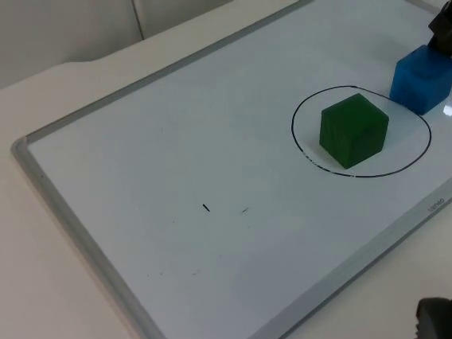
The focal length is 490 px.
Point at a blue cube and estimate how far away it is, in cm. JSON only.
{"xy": [425, 75], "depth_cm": 54.1}
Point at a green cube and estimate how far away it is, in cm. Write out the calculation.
Position in the image: (354, 125)
Edge pixels: (322, 146), (385, 114)
Size in pixels = √((385 - 322)² + (146 - 114)²) = 71 px
Actual size ≈ 7.4 cm
Distance from the camera = focal length · actual size / size in pixels = 490 · 7.4 / 71 = 51.1 cm
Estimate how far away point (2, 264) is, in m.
0.476
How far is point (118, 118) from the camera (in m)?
0.606
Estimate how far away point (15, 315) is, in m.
0.438
